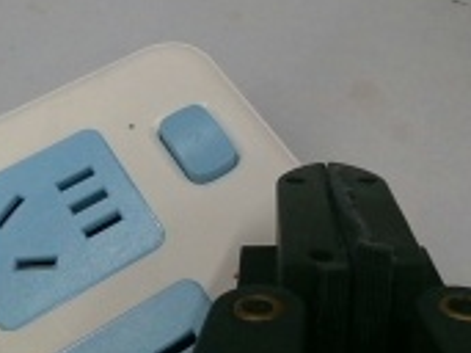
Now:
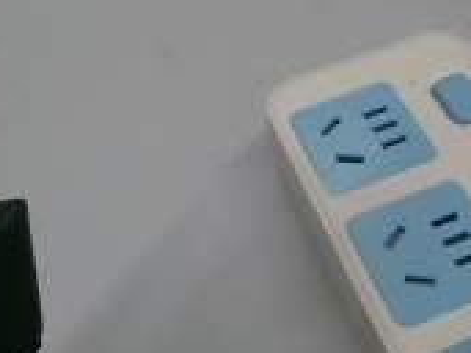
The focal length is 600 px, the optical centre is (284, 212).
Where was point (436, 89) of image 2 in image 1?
[164, 132]
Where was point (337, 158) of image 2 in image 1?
[16, 264]
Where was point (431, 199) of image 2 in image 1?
[156, 316]
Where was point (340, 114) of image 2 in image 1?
[23, 189]
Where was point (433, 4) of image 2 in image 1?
out of view
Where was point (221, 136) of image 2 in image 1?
out of view
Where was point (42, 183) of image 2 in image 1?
out of view
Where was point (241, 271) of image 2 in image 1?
out of view
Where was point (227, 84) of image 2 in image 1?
out of view
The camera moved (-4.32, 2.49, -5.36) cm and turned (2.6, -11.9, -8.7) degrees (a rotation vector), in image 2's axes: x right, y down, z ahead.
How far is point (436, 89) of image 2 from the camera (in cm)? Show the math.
In image 1: (164, 132)
Lens distortion: small
Corrected for the turn = (164, 132) rotated by (-2.6, 11.9, 8.7) degrees = (301, 153)
Shift in x = 301 - 436 = -135 px
Pixels from centre = 301 - 284 = 17 px
Depth = (focal length * move right - pixels from centre * move ahead) / shift = (600 * (-4.32) - 17 * (-5.36)) / (-135) = (-2592 - (-91.12)) / (-135) = -2500.88 / (-135) = 18.5 cm
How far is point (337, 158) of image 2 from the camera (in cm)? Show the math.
In image 1: (16, 264)
Lens distortion: small
Corrected for the turn = (16, 264) rotated by (-2.6, 11.9, 8.7) degrees = (147, 258)
Shift in x = 147 - 337 = -190 px
Pixels from centre = 147 - 284 = -137 px
Depth = (focal length * move right - pixels from centre * move ahead) / shift = (600 * (-4.32) - (-137) * (-5.36)) / (-190) = (-2592 - 734.32) / (-190) = -3326.32 / (-190) = 17.5 cm
